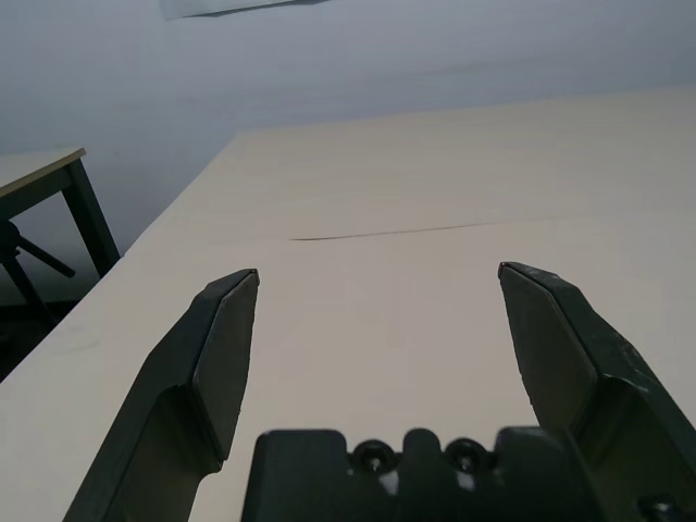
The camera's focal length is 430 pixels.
the point at (396,188)/the point at (285,423) farther from lens	the point at (396,188)
the point at (605,410) camera range	3 in
3D dist the point at (334,374) to the point at (605,410)	8 in
distance camera to the point at (208,87)	47 in
nearest pick (the point at (281,492), the point at (334,374))	the point at (281,492)
measured distance the point at (45,468) to the point at (281,492)	9 in
the point at (45,468) distance to camera	9 in
